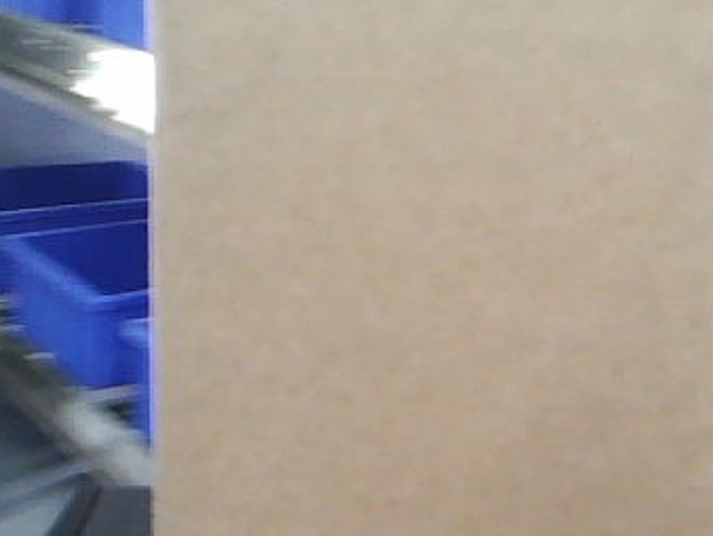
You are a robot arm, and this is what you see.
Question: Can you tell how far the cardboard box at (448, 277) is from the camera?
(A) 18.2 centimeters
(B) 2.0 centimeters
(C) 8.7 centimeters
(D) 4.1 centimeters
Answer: (C)

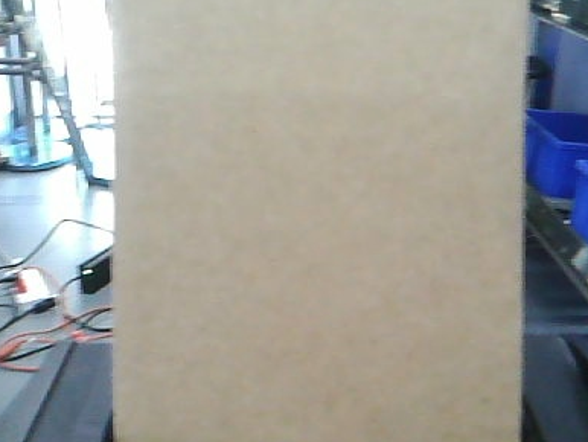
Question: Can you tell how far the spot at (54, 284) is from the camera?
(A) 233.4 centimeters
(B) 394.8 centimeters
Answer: (A)

